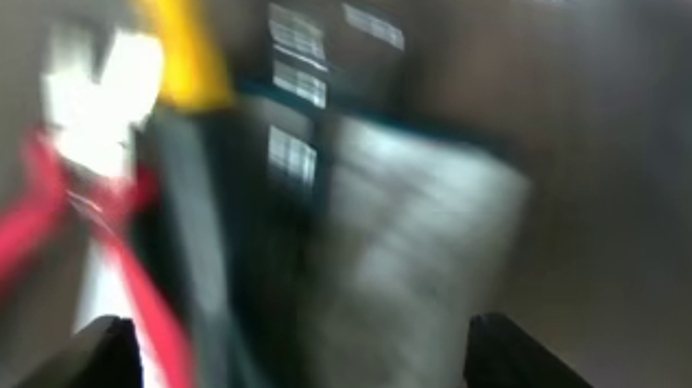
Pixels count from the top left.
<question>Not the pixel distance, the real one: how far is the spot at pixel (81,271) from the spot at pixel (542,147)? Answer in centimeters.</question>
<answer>11.8</answer>
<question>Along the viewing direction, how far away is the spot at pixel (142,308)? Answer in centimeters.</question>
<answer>14.5</answer>
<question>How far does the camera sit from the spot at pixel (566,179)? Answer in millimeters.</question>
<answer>184</answer>
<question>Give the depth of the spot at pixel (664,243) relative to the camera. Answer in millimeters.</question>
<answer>193</answer>
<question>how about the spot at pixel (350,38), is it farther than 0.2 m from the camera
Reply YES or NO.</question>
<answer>NO</answer>
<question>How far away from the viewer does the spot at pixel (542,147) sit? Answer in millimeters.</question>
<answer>181</answer>
